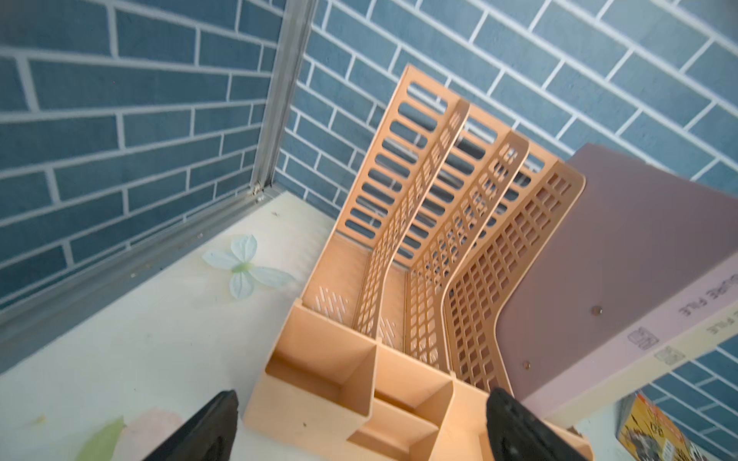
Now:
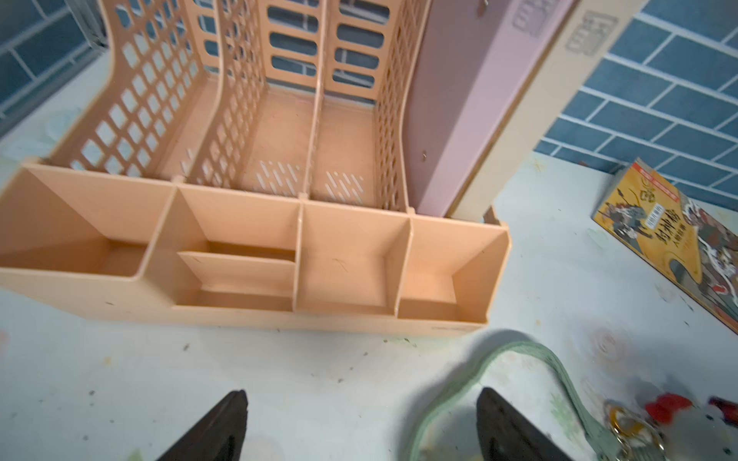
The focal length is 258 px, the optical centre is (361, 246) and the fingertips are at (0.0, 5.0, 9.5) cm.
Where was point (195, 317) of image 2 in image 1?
[345, 455]
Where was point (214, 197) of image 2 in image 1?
[397, 359]
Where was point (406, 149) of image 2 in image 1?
[501, 349]
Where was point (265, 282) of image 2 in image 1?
[399, 435]
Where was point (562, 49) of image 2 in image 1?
[652, 356]
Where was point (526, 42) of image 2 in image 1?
[635, 349]
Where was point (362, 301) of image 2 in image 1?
out of view
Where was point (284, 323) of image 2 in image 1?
out of view
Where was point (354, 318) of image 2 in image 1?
out of view
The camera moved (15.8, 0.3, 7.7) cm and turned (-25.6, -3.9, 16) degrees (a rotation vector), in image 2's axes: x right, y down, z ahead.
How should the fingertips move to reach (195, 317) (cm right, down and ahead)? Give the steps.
In image 1: (345, 455)
Lens distortion: small
Without the rotation = (345, 455) rotated by (25.6, 3.9, -16) degrees = (397, 304)
Shift in x = 397 - 195 = 202 px
Pixels from centre = 397 - 361 = 36 px
Depth = (focal length * move right - pixels from centre * move ahead) / shift = (258 * 15.8 - 36 * 7.7) / 202 = (4076.4 - 277.2) / 202 = 3799.2 / 202 = 18.8 cm
Right of the camera ≈ -12.0 cm
Down from the camera ≈ 4.7 cm
From the fingertips = (right, down, depth) - fingertips = (-12.0, 4.7, 18.8) - (0.0, 5.0, 9.5) = (-12.0, -0.3, 9.3) cm
If I closed now, would that point be between the fingertips? no
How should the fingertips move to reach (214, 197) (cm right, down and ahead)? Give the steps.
In image 1: (397, 359)
Lens distortion: small
Without the rotation = (397, 359) rotated by (25.6, 3.9, -16) degrees = (424, 224)
Shift in x = 424 - 214 = 210 px
Pixels from centre = 424 - 361 = 63 px
Depth = (focal length * move right - pixels from centre * move ahead) / shift = (258 * 15.8 - 63 * 7.7) / 210 = (4076.4 - 485.1) / 210 = 3591.3 / 210 = 17.1 cm
Right of the camera ≈ -9.7 cm
Down from the camera ≈ -3.1 cm
From the fingertips = (right, down, depth) - fingertips = (-9.7, -3.1, 17.1) - (0.0, 5.0, 9.5) = (-9.7, -8.1, 7.6) cm
If I closed now, would that point be between the fingertips? no
